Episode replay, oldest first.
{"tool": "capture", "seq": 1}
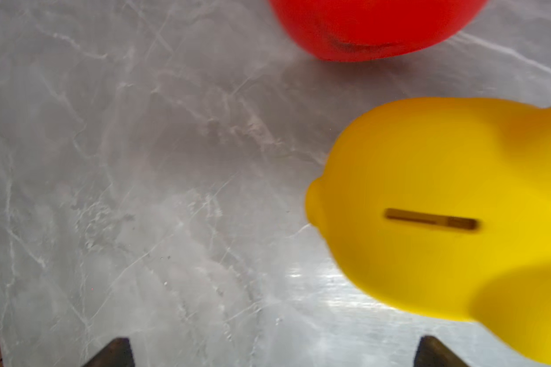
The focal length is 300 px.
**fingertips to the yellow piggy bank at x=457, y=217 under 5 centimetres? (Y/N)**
N

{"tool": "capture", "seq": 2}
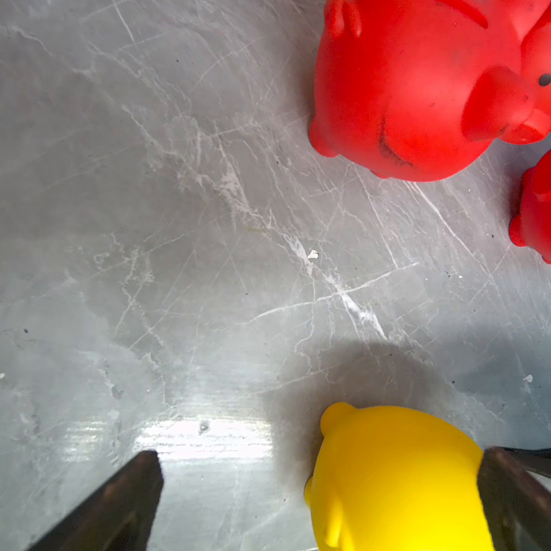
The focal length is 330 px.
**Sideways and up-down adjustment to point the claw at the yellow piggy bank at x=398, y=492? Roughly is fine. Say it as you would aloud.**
Right by four centimetres and down by seven centimetres

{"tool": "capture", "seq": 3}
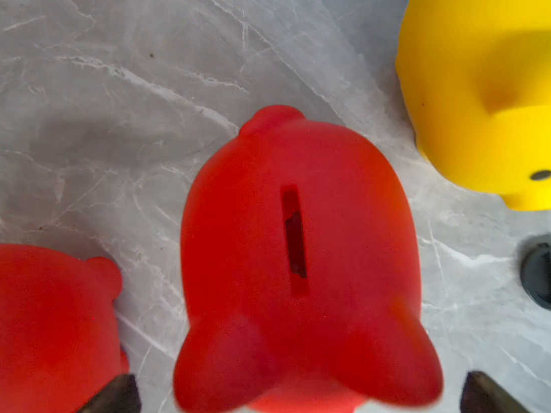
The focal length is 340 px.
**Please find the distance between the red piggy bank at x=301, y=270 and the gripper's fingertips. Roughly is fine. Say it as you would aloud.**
Three centimetres

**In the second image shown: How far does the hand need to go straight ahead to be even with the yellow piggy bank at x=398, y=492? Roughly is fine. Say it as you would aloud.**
Four centimetres

